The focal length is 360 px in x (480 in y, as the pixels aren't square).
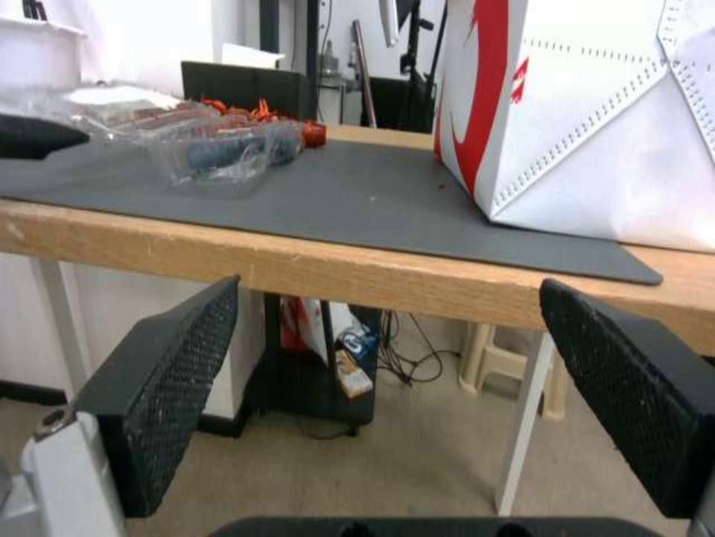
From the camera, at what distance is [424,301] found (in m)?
0.214

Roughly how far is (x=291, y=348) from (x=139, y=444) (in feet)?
4.462

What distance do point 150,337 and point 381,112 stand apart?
2.673 metres

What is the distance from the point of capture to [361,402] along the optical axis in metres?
1.211

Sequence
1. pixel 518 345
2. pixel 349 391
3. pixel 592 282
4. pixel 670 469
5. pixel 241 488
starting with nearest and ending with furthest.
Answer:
pixel 670 469, pixel 592 282, pixel 241 488, pixel 349 391, pixel 518 345

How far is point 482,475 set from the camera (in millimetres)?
1120

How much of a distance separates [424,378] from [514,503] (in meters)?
0.491

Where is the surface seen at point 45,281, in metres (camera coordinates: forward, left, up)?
(0.953, 0.830, -0.021)

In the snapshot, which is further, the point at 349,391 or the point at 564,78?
the point at 349,391

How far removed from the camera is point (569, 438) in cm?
125.0

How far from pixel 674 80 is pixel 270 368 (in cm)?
119.1

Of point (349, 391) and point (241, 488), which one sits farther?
point (349, 391)

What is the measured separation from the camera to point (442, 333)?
1713 millimetres

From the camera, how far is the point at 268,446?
1134mm

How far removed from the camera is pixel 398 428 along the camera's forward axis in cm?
123.8

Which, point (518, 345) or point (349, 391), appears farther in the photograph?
point (518, 345)

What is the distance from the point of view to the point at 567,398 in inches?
55.63

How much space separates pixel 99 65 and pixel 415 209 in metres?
0.925

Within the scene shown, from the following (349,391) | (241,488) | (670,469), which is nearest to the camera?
(670,469)

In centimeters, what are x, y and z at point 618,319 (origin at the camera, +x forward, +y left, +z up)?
(9.1, -6.6, -0.9)

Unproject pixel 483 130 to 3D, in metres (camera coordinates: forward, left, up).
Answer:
(0.294, -0.102, 0.086)

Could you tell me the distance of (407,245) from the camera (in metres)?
0.233

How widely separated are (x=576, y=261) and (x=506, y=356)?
1224 millimetres
